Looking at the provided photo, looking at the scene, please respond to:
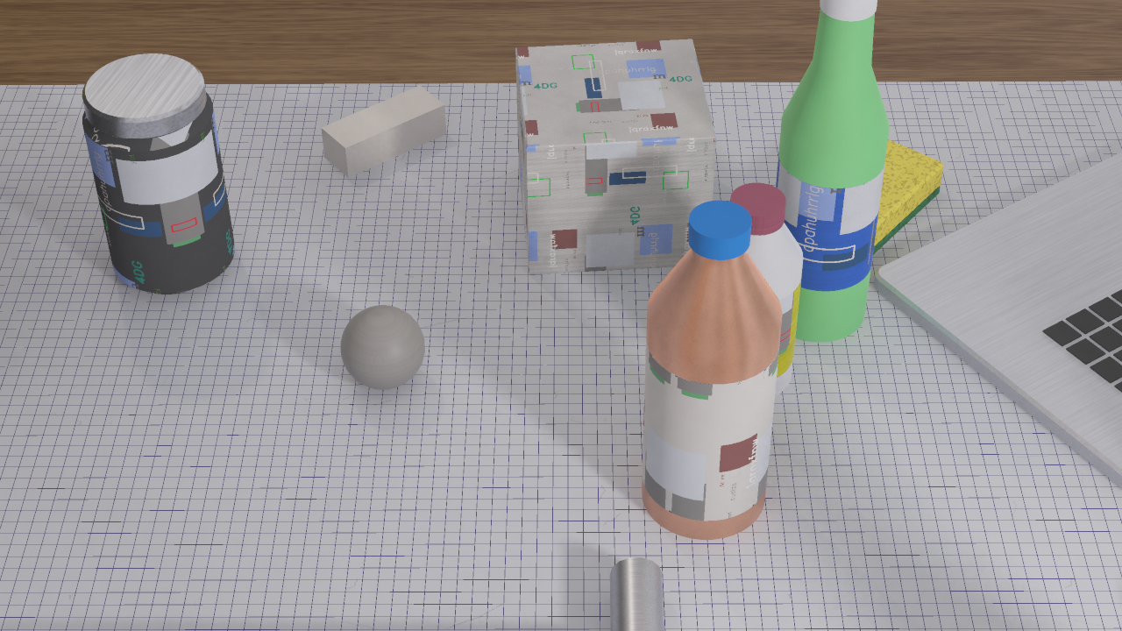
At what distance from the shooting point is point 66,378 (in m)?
1.103

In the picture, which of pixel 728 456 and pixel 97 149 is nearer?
pixel 728 456

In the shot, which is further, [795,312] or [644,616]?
[795,312]

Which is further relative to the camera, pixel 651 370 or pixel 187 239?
pixel 187 239

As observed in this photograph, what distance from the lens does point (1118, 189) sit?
1.212 meters

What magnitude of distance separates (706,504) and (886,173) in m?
0.319

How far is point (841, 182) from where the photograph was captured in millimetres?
1044

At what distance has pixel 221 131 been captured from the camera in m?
1.288

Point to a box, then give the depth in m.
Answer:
[611,153], 1.113 m

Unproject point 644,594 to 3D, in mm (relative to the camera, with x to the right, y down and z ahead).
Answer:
(42, 140, 943)

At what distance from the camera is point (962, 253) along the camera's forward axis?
1165 mm

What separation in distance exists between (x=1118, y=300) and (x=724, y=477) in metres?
0.308

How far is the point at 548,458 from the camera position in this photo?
105.1 cm

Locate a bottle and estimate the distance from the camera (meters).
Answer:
[710, 381], 0.928 meters

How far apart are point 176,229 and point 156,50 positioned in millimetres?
1836

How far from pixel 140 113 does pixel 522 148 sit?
9.16 inches

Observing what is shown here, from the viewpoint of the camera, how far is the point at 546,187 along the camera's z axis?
3.695 ft

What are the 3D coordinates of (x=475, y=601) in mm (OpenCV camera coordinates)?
(-44, 148, 974)

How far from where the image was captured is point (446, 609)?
3.182 ft
